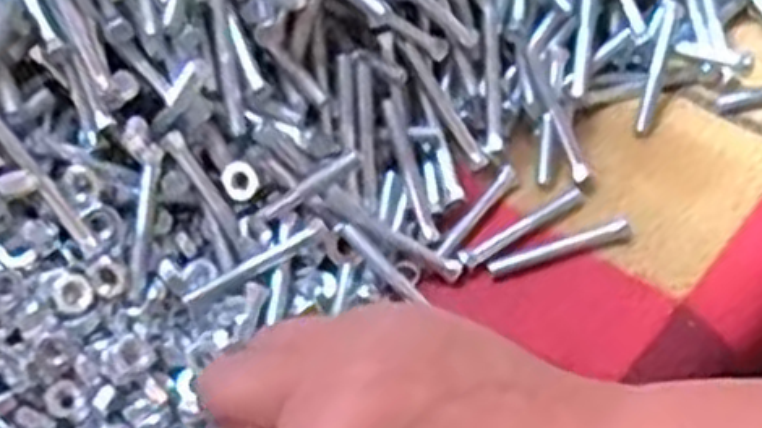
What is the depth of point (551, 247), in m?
0.400
